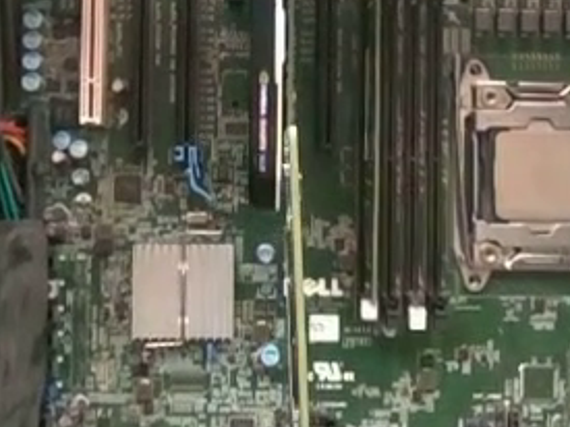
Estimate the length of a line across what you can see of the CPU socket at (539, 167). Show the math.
Physical size ≈ 8.5 cm
Endpoints: (538, 82), (541, 273)
Apparent size = √((541 - 538)² + (273 - 82)²) = 191 px
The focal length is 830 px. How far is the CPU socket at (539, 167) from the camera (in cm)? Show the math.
Distance from the camera = focal length × physical size / apparent size = 830 × 8.5 / 191 = 36.9 cm
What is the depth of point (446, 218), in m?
0.37
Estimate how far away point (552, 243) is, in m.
0.36
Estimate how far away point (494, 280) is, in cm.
36.7
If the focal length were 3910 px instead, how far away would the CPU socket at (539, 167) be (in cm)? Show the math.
Distance from the camera = focal length × physical size / apparent size = 3910 × 8.5 / 191 = 174.0 cm
